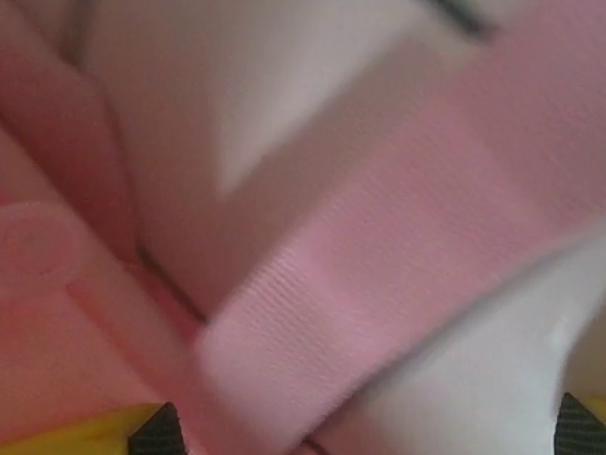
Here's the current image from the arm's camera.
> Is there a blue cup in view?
No, there isn't.
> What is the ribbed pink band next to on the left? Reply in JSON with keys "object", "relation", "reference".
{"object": "ribbed pink band", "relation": "next to", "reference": "pink plastic-looking object"}
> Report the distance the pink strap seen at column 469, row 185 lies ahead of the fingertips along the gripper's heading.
0.013 m.
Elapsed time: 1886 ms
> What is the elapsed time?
The elapsed time is 1886 ms.
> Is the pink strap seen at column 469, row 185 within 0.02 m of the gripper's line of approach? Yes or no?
No.
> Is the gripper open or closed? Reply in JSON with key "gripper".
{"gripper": "open"}
